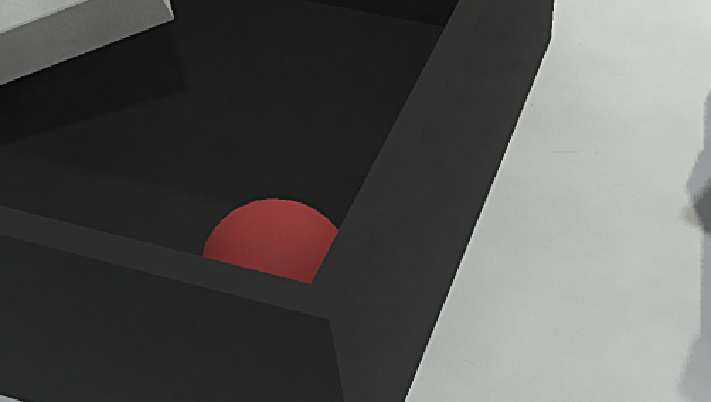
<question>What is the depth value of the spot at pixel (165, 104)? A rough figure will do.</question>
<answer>54cm</answer>
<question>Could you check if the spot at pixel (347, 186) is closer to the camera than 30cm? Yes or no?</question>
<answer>no</answer>
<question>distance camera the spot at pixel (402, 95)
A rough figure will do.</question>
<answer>53cm</answer>
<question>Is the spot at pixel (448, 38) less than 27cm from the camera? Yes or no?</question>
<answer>no</answer>
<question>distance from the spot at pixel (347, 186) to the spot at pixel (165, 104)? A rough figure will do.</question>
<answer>12cm</answer>
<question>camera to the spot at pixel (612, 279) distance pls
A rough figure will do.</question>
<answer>43cm</answer>
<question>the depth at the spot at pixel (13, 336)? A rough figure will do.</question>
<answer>37cm</answer>
